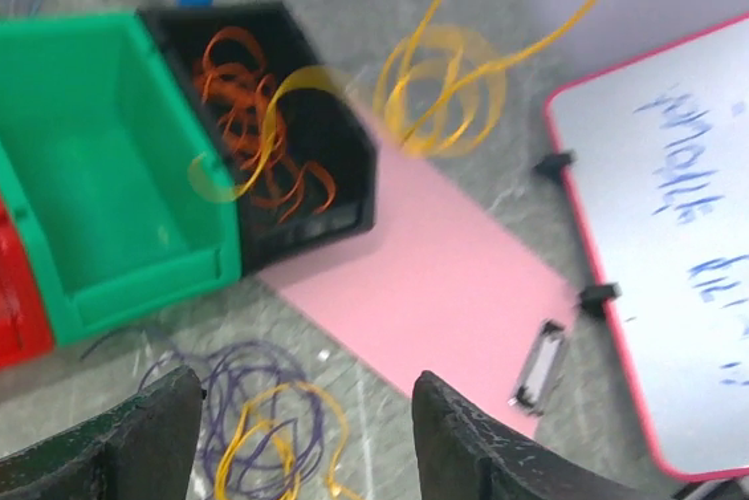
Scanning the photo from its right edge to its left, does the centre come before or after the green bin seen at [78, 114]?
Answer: before
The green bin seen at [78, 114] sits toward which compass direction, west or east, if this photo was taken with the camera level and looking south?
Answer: east
